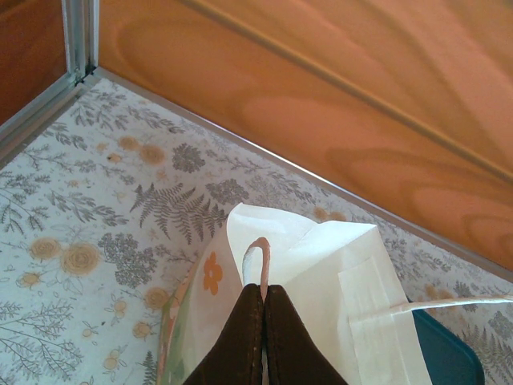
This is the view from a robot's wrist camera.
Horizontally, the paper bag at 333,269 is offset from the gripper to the right.
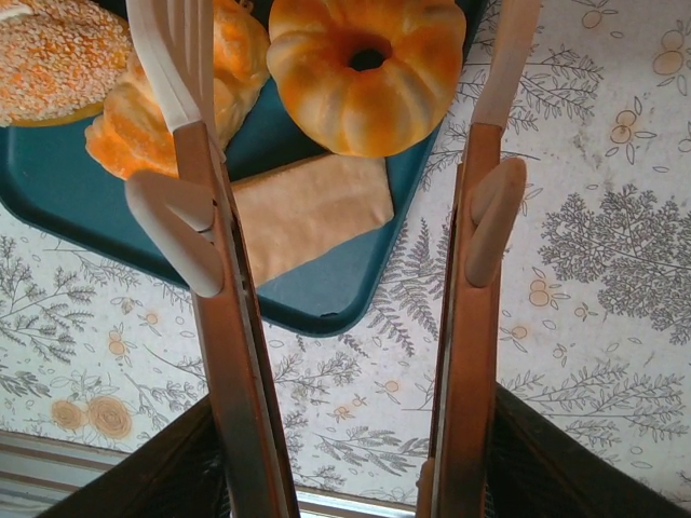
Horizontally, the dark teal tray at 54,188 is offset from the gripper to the left.
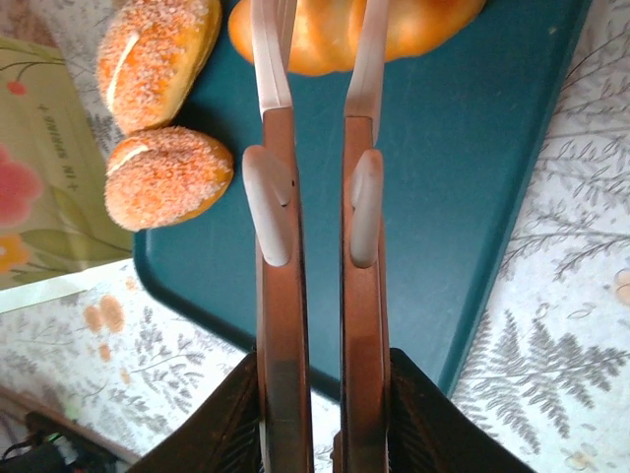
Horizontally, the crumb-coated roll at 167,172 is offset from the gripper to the left.
